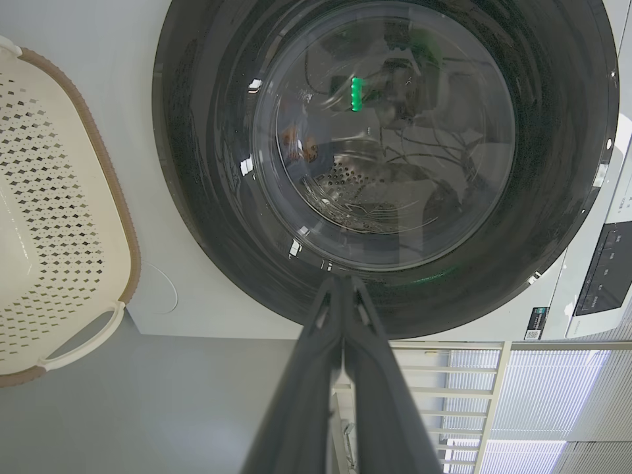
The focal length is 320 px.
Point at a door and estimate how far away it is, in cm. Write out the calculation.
Pixel: (193, 197)
Opposite edges: (162, 169), (598, 169)
Span in the image = 598 - 162 = 436 px
Real span ≈ 42.9 cm
Distance = focal length × real span / span in the image = 320 × 42.9 / 436 = 31.5 cm
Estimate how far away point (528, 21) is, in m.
0.255
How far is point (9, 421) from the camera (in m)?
0.336
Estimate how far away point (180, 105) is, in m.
0.301
